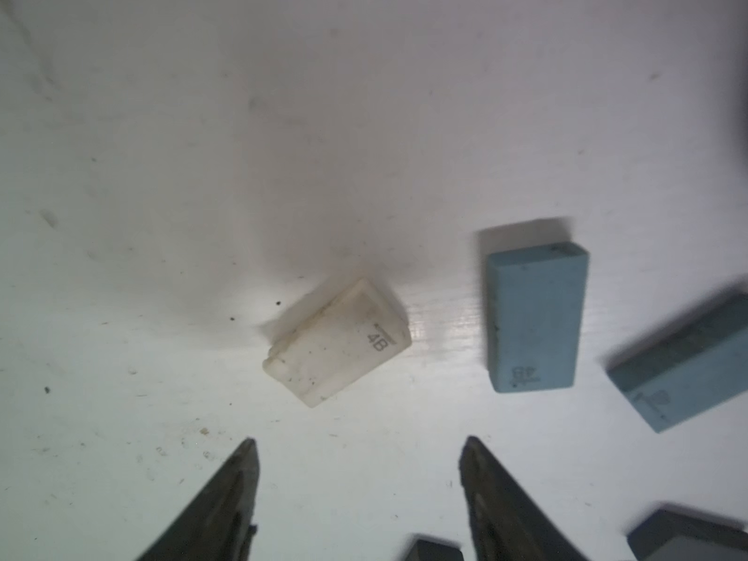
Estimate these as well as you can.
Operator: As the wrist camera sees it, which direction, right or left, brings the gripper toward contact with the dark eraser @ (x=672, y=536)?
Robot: Right
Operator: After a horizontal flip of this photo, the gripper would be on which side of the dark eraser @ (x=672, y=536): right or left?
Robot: Right
